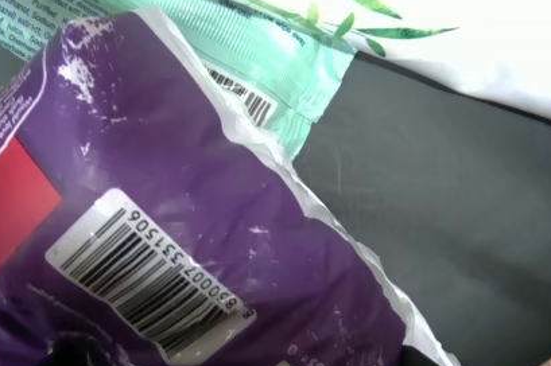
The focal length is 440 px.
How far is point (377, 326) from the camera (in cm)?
7.6
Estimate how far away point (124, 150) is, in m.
0.068
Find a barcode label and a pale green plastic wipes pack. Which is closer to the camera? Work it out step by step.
Barcode label: at (115, 254), depth ≈ 6.7 cm
Pale green plastic wipes pack: at (268, 62), depth ≈ 12.5 cm
Depths: 6.7 < 12.5
Answer: barcode label
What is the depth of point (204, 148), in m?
0.075
